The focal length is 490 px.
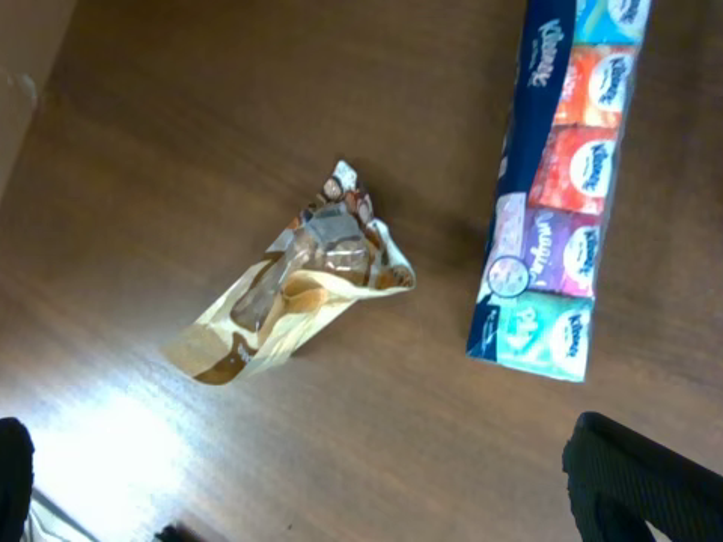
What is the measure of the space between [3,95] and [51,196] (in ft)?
0.374

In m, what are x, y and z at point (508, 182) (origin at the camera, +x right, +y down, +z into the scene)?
(0.096, -0.058, 0.333)

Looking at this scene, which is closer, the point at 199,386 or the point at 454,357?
the point at 454,357

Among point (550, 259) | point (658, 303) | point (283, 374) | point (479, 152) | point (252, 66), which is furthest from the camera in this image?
point (252, 66)

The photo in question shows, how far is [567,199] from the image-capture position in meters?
0.322

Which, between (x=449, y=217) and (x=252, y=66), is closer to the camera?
(x=449, y=217)

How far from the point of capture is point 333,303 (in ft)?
1.302

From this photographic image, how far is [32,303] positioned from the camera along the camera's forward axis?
0.502 m

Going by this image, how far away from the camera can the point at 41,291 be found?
0.500 meters

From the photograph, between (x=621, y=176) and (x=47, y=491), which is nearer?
(x=621, y=176)

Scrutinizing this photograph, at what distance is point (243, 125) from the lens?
450 mm

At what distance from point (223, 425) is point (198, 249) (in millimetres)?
165

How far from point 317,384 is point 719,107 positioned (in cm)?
35.9

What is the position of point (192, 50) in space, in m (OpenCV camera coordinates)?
(-0.168, -0.219, 0.471)

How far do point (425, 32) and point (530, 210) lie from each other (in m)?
0.191

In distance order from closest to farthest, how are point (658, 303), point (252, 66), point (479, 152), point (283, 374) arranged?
point (658, 303)
point (479, 152)
point (283, 374)
point (252, 66)

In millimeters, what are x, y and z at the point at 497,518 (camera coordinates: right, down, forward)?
(101, 186, 374)

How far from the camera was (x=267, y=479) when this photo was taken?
0.421 meters

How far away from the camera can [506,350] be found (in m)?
0.324

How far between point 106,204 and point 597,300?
18.04 inches

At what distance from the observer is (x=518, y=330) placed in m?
0.320

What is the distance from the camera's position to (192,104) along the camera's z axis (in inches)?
18.37

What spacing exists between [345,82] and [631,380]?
0.324 metres
